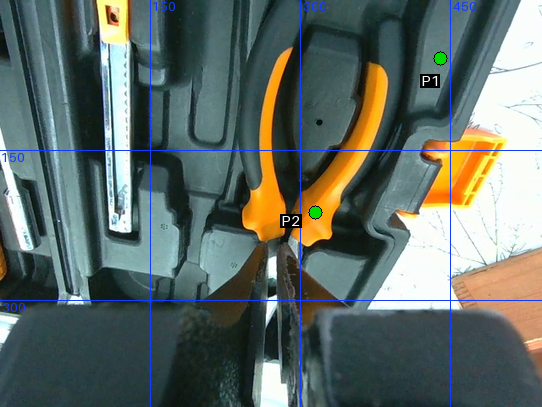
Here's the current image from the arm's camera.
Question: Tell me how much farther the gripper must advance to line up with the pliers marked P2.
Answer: 1.0 centimetres

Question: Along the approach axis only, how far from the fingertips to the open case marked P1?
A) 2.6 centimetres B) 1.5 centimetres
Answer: A)

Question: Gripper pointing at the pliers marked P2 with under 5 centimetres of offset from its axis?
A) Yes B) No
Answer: A)

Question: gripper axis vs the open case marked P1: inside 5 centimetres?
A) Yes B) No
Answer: B)

